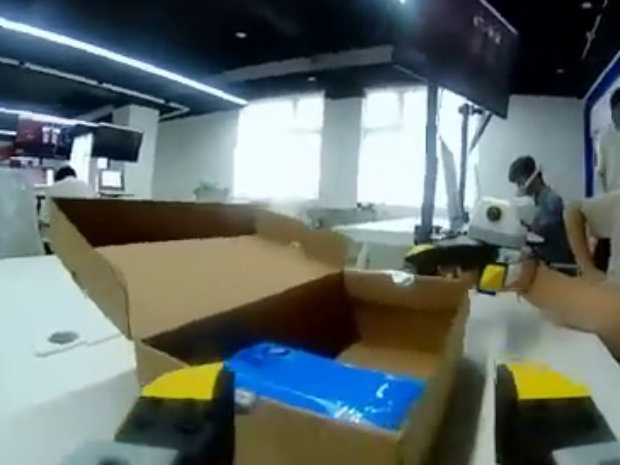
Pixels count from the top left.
**Checking: how far is pixel <160, 142> from my camera right now? Report lengths in cm. Leave out the unit.**
592

**Need depth of pixel <86, 365> from the camera. Report lengths in cm. Leave out the unit.**
37

**distance pixel <160, 142> and pixel <74, 358>
Report lengths in cm. Leave out the unit.**
628

**Distance from camera: which is greater, pixel <370, 60> or pixel <338, 142>?**
pixel <338, 142>

